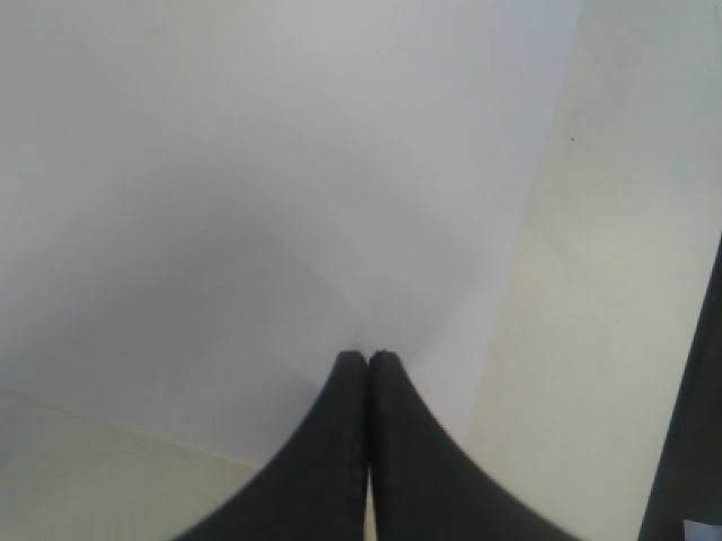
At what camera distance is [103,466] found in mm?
102

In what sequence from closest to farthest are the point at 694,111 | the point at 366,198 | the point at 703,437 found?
1. the point at 366,198
2. the point at 703,437
3. the point at 694,111

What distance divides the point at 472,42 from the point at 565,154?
50mm

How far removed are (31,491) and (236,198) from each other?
65mm

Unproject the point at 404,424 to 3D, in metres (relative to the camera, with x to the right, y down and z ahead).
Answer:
(0.007, 0.028, 0.086)

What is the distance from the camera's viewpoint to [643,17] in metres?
0.22

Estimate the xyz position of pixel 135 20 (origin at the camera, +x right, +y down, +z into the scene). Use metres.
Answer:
(-0.045, -0.046, 0.114)

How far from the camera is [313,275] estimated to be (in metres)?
0.13

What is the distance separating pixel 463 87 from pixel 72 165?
0.349ft

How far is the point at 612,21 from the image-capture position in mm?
208

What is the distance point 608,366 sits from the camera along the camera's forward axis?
18.5cm

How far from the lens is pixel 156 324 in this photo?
10.9 centimetres

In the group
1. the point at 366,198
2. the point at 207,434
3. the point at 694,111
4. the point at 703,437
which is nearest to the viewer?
the point at 207,434

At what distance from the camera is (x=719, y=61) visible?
24.9 cm

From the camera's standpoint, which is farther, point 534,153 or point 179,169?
point 534,153

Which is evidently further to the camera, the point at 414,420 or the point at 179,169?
the point at 179,169

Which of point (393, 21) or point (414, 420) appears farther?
point (393, 21)

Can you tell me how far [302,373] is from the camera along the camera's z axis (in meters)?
0.12

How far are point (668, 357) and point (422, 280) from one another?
117mm

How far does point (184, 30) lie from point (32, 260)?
0.06 metres

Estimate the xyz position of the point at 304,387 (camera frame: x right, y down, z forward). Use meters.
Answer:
(-0.012, 0.032, 0.124)

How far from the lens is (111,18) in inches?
4.40

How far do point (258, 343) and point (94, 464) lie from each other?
0.122 ft
